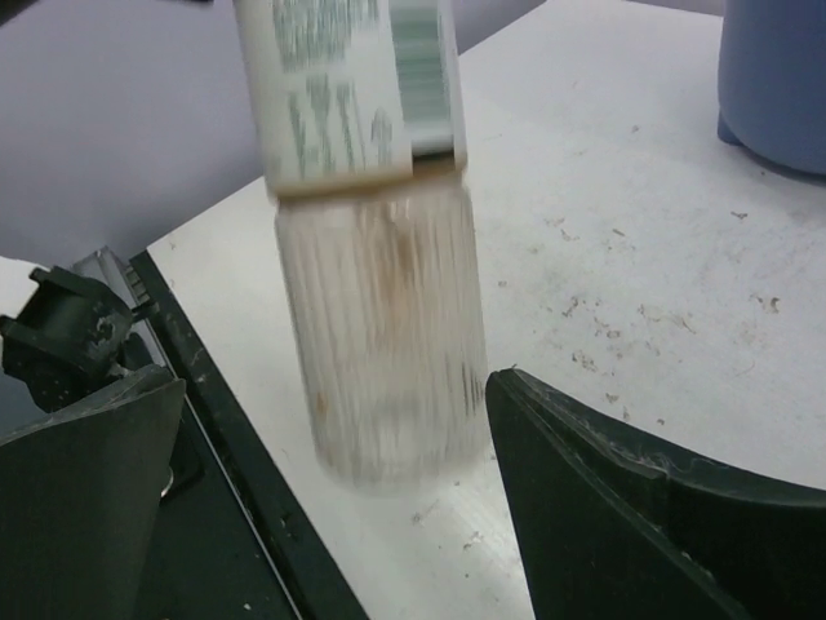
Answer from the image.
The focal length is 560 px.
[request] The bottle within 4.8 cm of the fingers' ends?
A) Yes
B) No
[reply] B
